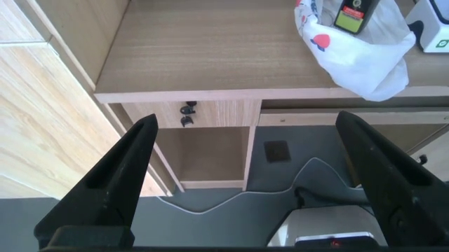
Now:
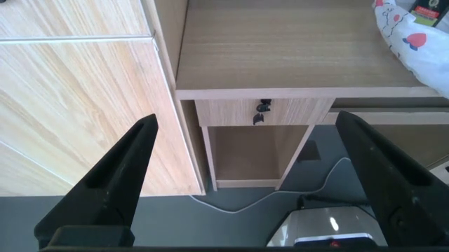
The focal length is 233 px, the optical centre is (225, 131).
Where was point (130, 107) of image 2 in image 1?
[55, 110]
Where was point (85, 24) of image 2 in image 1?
out of view
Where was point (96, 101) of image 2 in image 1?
[18, 105]
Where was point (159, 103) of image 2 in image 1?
[83, 107]
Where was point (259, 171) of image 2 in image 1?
[223, 172]
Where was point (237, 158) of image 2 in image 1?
[202, 159]
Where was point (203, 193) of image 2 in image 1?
[169, 194]
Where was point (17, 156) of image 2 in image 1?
out of view
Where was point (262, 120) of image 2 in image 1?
[191, 122]
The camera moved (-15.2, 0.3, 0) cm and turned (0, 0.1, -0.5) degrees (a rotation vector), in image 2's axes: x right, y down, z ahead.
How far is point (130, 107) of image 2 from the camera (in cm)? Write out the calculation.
In image 1: (55, 110)
Lens distortion: small
Corrected for the turn = (55, 110) rotated by (0, -0.1, 0.5) degrees = (55, 108)
Parallax in x = 55 - 130 = -75 px
Pixels from centre = 55 - 225 = -170 px
Depth = (focal length × move right - pixels from centre × move ahead) / parallax = (233 × (-15.2) - (-170) × 0) / (-75) = (-3541.6 - 0) / (-75) = -3541.6 / (-75) = 47.2 cm
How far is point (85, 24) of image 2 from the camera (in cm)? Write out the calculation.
In image 1: out of view, so can't triangulate
Estimated depth ≈ 31.2 cm
